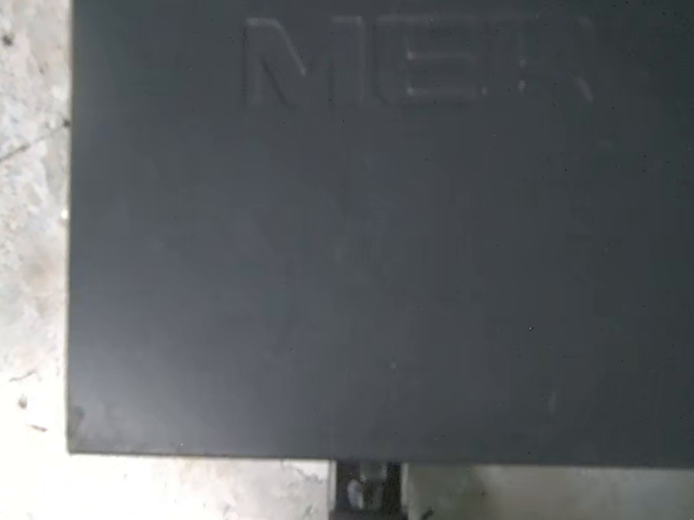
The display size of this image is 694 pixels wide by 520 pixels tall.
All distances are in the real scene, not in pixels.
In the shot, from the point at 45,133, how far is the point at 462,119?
3.05 inches

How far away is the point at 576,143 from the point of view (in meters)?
0.081

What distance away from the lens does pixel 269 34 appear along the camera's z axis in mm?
84

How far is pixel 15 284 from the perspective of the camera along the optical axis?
0.110m

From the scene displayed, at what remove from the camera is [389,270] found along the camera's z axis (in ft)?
0.271

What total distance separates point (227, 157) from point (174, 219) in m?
0.011

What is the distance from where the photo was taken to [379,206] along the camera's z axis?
8.3 cm

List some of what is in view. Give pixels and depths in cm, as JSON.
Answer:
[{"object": "flat dark-grey box", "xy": [592, 195], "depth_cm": 8.1}, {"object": "small black plug", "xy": [364, 509], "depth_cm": 8.4}]

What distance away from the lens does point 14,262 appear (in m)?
0.110

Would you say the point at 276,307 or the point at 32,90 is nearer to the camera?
the point at 276,307

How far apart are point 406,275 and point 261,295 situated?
0.021m

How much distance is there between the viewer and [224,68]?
0.279 feet

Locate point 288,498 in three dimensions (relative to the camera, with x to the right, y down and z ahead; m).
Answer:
(-0.010, 0.040, 0.103)

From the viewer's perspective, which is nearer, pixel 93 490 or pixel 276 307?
pixel 276 307

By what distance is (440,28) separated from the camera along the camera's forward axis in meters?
0.082

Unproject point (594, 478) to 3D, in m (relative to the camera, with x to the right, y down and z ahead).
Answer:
(0.042, 0.035, 0.097)
